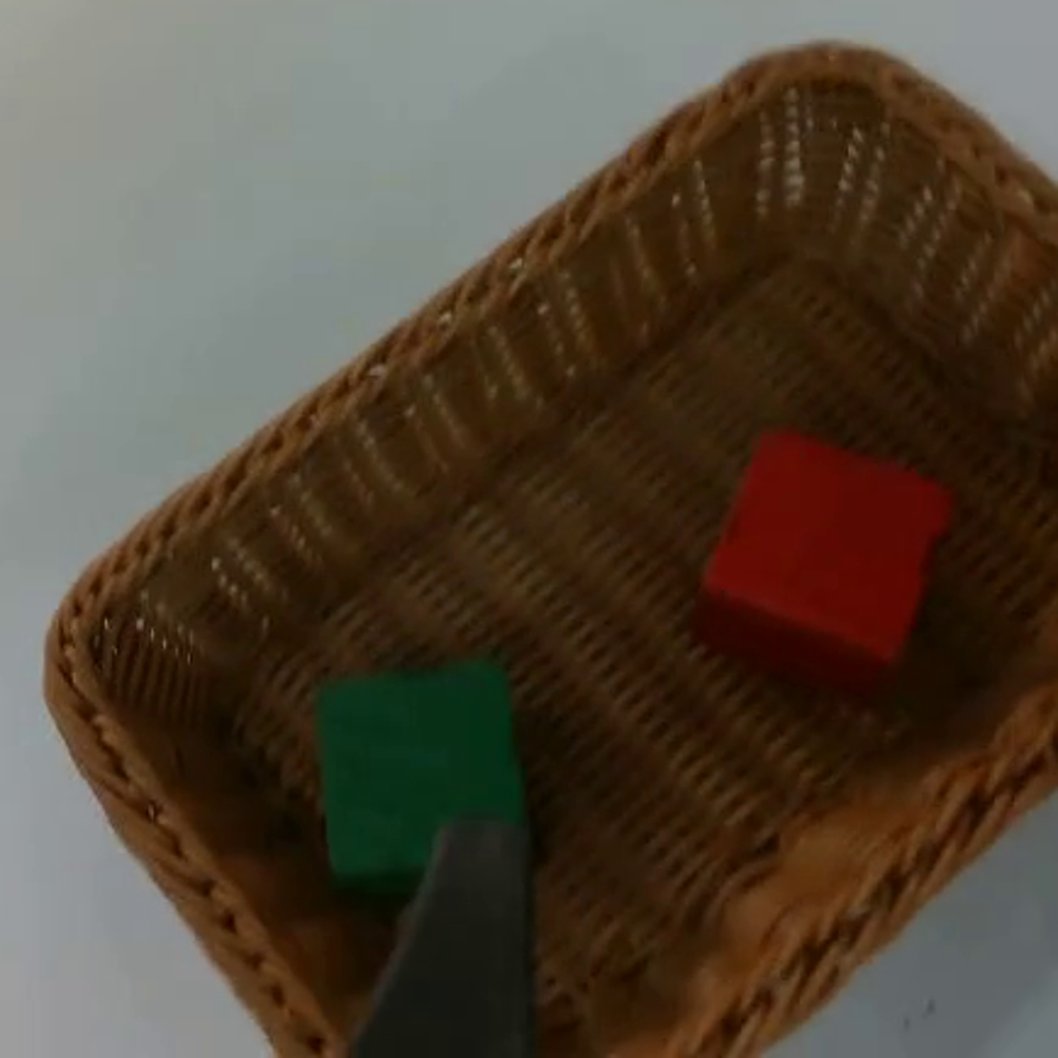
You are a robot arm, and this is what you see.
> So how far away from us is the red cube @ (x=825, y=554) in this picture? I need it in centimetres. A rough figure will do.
37
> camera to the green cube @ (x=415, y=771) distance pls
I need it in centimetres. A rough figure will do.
36
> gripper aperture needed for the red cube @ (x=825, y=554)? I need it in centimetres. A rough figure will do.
5
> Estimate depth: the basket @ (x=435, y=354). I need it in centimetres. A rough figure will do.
40
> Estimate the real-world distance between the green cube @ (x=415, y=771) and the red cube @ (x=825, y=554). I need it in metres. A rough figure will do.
0.11
